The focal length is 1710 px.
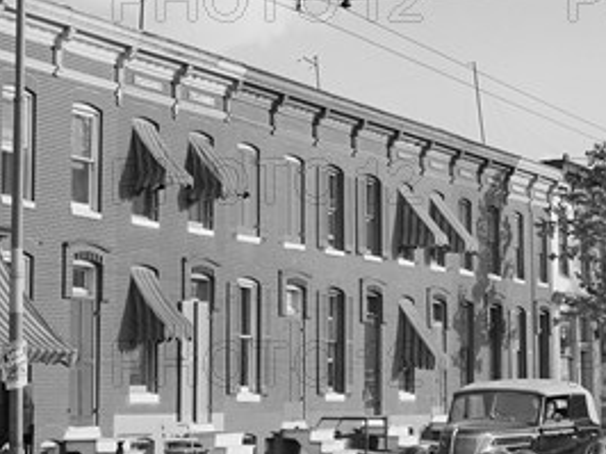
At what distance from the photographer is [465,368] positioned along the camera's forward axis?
49222 mm

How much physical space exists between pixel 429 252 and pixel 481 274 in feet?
11.1

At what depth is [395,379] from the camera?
44.9 m

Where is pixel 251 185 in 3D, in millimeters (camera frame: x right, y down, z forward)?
(-1166, -935, 38987)

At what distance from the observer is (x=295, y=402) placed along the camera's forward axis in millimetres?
40232

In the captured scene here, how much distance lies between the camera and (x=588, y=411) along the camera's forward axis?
24.8 meters

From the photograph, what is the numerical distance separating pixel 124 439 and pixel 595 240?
23.8 m

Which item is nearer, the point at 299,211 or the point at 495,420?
the point at 495,420

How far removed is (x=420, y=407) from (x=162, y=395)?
12.4m

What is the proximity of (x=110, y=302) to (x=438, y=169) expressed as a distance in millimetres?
16198

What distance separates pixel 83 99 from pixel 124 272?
12.1 ft

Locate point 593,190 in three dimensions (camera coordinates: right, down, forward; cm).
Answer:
(916, -115, 5381)

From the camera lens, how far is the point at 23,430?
2406cm

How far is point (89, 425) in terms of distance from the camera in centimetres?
3343

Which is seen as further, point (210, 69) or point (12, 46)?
point (210, 69)

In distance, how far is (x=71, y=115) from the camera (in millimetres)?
33019

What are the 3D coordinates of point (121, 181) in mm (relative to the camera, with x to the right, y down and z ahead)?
(-3639, -918, 34461)

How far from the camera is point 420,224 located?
4520 cm

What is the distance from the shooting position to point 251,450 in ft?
117

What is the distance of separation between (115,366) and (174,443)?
192 centimetres

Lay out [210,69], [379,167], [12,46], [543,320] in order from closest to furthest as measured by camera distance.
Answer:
[12,46], [210,69], [379,167], [543,320]

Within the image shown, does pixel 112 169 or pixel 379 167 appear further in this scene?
pixel 379 167

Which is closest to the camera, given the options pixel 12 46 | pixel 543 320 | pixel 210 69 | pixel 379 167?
pixel 12 46
